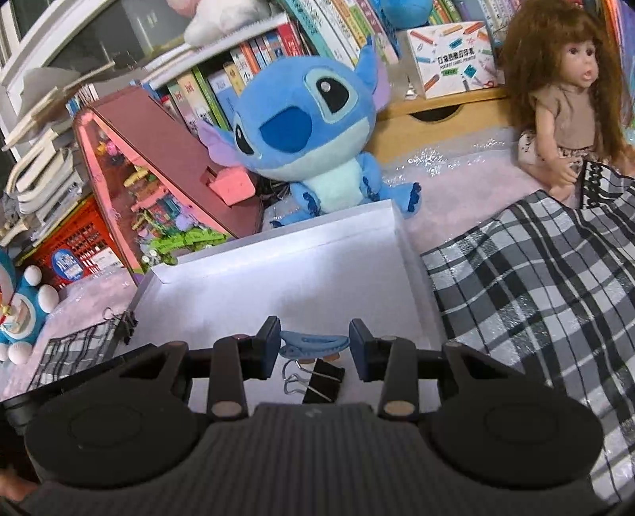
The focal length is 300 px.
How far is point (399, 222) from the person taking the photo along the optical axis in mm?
253

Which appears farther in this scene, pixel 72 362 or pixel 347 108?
pixel 72 362

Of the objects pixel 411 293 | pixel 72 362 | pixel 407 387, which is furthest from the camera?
pixel 72 362

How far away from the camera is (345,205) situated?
0.966ft

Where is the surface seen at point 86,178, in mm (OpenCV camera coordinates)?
(-347, -114, 343)

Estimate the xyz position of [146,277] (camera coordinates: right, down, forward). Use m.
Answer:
(-0.207, 0.030, 0.324)

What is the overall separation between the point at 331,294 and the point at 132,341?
22.5 cm

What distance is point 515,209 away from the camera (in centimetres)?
22.4

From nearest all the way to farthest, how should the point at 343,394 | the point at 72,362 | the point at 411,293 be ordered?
the point at 343,394 < the point at 411,293 < the point at 72,362

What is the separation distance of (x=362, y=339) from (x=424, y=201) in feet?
0.80

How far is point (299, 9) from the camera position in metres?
0.28

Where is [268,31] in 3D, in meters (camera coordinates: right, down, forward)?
(-0.058, -0.278, 0.292)

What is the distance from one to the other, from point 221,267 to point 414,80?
0.34m

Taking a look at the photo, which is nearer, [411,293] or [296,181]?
[411,293]

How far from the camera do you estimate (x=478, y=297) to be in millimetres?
190

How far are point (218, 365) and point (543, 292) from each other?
20.7cm

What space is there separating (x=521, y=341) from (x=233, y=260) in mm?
274

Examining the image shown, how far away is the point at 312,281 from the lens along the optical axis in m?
0.26

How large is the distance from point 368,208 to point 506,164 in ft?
0.66

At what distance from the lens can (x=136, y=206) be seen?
30.5cm

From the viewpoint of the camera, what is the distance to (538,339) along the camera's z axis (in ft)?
0.46

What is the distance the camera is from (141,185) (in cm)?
28.6

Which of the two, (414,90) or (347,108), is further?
(414,90)
